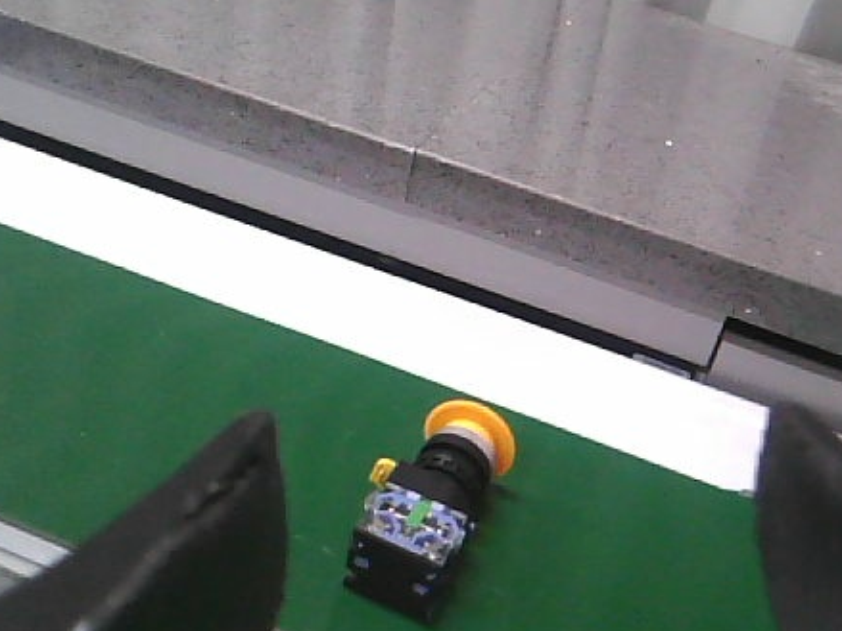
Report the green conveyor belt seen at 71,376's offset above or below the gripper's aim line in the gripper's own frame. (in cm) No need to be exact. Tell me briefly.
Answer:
It's 12 centimeters down.
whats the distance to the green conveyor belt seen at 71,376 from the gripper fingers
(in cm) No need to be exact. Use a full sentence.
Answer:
The distance from the fingertips to the green conveyor belt seen at 71,376 is 33 centimeters.
